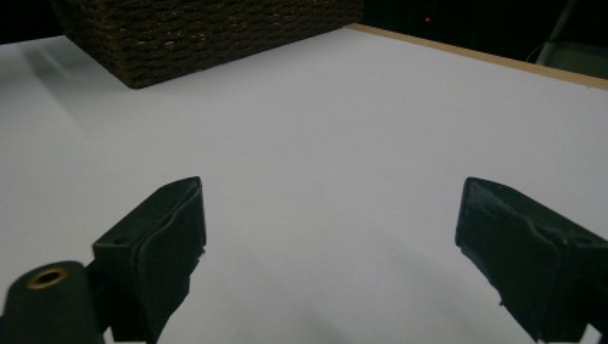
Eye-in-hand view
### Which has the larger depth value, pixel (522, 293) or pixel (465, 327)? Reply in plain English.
Pixel (465, 327), it's more distant.

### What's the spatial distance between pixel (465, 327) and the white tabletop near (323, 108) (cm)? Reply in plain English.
roughly 20.5 cm

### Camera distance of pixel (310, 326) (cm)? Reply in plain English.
13.5 cm, roughly.

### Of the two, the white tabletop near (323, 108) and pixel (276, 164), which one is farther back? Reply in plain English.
Probably the white tabletop near (323, 108).

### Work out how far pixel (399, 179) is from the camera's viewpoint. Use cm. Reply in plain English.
20.9 cm.

